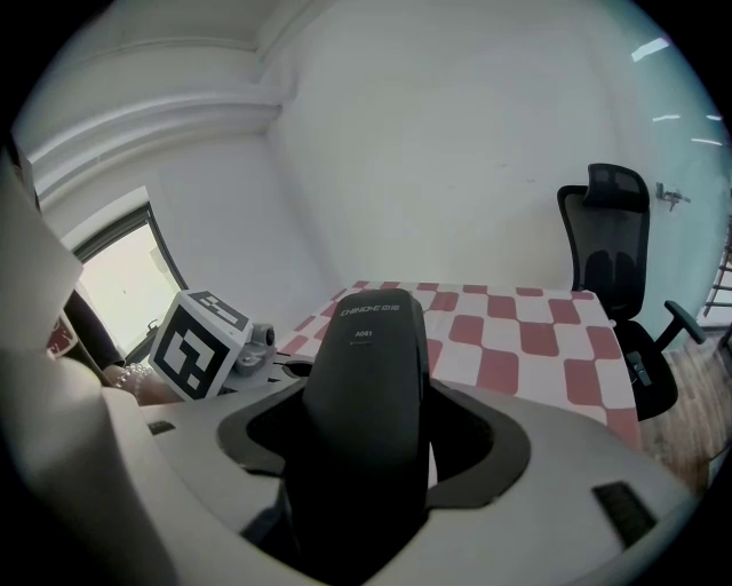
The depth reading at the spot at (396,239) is 1.076 m.
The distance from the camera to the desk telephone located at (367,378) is 0.088 m.
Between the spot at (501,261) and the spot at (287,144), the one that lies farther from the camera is the spot at (287,144).
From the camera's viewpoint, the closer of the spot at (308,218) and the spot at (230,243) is the spot at (230,243).
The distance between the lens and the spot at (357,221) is 1.139 m.
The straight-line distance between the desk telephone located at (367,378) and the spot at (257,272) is 1.379 m.
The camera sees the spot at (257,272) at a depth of 1.169 m.
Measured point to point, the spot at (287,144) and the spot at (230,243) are 0.866 m apart.
